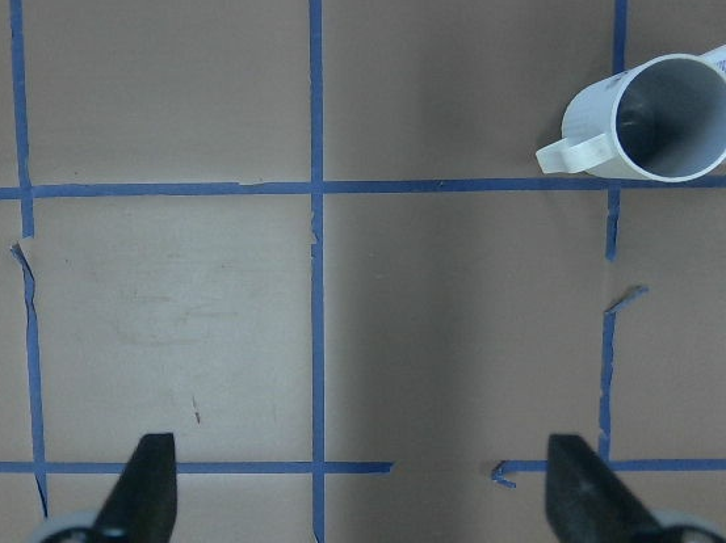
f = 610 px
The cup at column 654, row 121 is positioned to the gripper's right.
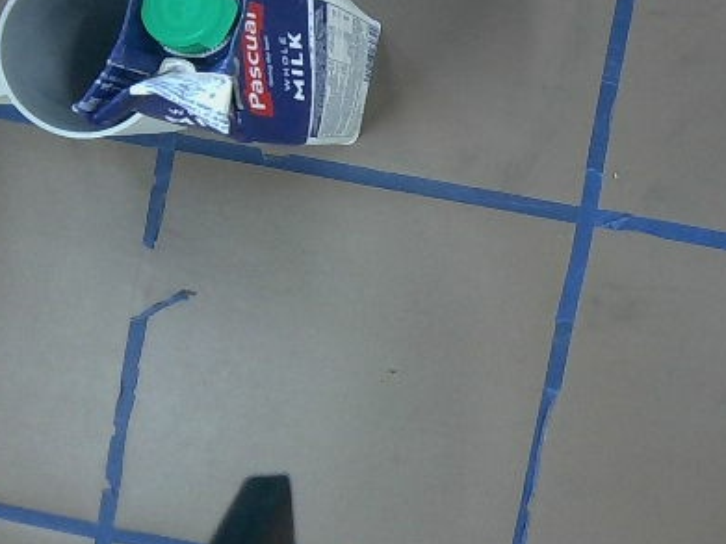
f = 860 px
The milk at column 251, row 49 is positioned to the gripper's left.
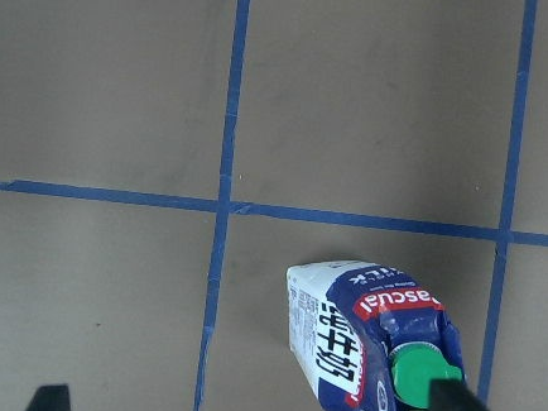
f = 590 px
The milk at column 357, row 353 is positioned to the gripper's right.
